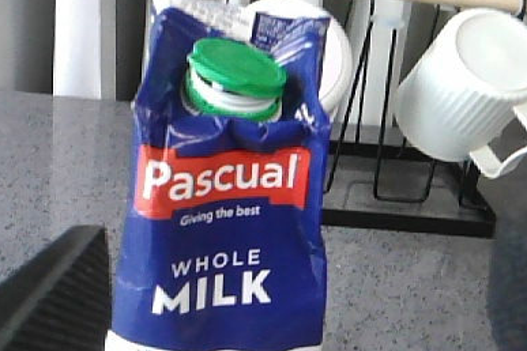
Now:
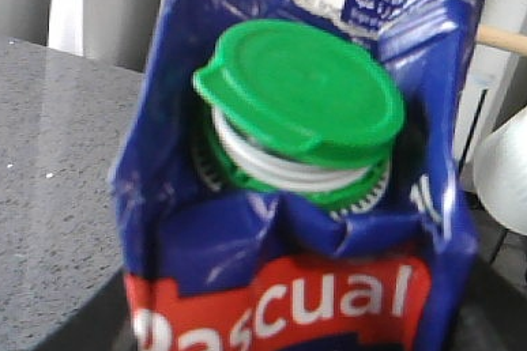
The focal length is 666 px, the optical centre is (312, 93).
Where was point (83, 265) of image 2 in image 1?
hidden
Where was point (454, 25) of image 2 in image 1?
moved
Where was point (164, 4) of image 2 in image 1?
moved
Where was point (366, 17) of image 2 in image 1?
moved
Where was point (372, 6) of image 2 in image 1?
moved
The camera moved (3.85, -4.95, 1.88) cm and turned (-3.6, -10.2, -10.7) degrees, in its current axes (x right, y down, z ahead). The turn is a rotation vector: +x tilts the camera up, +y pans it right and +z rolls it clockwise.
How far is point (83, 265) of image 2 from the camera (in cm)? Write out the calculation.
Same point in image 1: hidden, so can't triangulate
Depth by eye ≈ 41.3 cm
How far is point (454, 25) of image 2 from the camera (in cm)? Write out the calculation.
Same point in image 1: it moved, so can't triangulate
Depth by eye ≈ 9.2 cm
